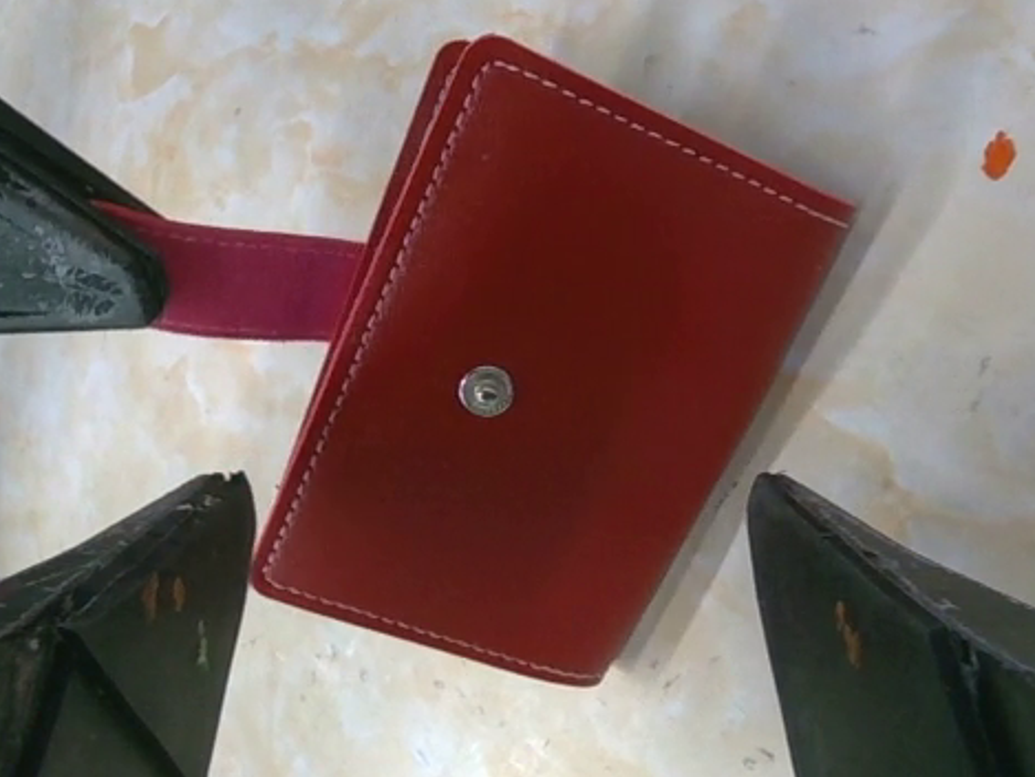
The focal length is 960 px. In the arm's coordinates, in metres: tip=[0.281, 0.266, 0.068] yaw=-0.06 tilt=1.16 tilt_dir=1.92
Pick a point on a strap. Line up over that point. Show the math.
Strap: at (246, 283)
Where the gripper would land: (601, 495)
Gap right in the picture ≈ -0.042 m
Gap up in the picture ≈ 0.037 m
Picture right, in the arm's axes = (cos(yaw), sin(yaw)) = (cos(-0.06), sin(-0.06)) = (0.998, -0.060)
Picture up, in the arm's axes = (-sin(yaw), cos(yaw)) = (0.060, 0.998)
Move = gap right × picture right + gap up × picture up = -0.042 × (0.998, -0.060) + 0.037 × (0.060, 0.998) = (-0.040, 0.039) m
New position = tip + move = (0.281, 0.266) + (-0.040, 0.039) = (0.241, 0.305) m
Length of the move = √((-0.040)² + 0.039²) = 0.056 m
Lined up before moving (within 0.02 m)? 0.056 ≥ 0.02, so no
